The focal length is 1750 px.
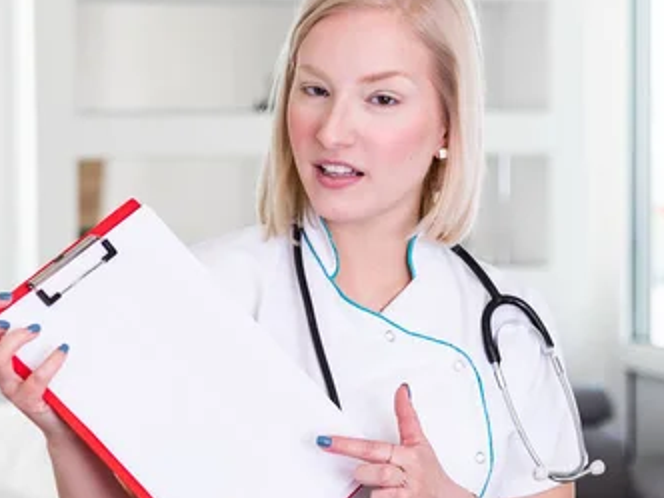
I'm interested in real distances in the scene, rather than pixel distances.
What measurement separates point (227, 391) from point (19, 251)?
3.54m

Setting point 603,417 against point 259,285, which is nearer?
point 259,285

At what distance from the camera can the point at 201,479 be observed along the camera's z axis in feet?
4.17

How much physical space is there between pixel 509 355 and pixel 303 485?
0.22m

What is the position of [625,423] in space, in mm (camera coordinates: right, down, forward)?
(810, 482, 4873)

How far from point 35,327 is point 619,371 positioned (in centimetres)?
376

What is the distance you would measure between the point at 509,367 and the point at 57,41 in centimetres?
330

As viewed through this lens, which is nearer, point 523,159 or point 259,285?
point 259,285

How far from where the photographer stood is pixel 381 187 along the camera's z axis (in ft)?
4.49

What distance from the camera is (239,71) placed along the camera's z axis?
4.70 metres

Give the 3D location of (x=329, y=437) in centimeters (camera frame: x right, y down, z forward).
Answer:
(0, 14, 126)

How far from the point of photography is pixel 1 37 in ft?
15.4

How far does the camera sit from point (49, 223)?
14.8ft

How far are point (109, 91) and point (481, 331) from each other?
10.9 ft

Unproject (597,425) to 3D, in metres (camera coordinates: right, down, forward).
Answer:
(0.65, 0.43, 4.35)

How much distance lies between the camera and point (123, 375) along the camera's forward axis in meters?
1.26

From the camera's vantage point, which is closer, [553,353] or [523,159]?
[553,353]

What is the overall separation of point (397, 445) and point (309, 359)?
0.13 m

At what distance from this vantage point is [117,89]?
15.1ft

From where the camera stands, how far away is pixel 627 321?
4.84 metres

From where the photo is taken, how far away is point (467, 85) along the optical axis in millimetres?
1387
